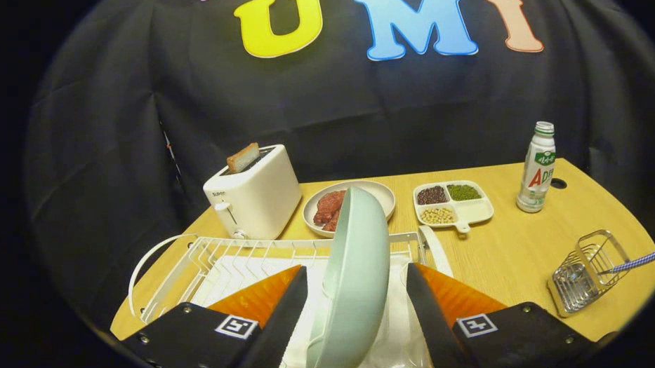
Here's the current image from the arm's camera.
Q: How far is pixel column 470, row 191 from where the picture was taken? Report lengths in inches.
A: around 17.6 in
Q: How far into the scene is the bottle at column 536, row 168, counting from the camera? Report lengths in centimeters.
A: around 29.7 cm
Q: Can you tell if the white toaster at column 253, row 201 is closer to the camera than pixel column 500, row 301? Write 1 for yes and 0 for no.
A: 0
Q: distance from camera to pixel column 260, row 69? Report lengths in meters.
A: around 0.667 m
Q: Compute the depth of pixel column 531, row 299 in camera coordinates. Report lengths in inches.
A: around 7.0 in
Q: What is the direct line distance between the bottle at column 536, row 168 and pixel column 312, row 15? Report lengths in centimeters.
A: around 79.7 cm
